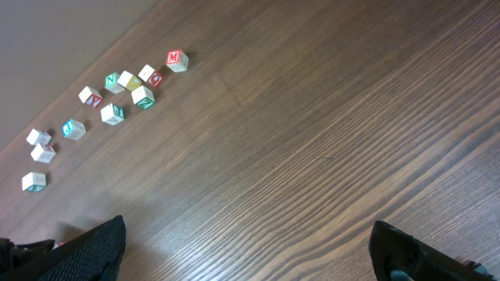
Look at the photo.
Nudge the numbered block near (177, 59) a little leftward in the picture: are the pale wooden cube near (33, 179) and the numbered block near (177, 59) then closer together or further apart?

Closer together

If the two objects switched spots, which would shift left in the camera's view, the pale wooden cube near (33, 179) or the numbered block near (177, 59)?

The numbered block

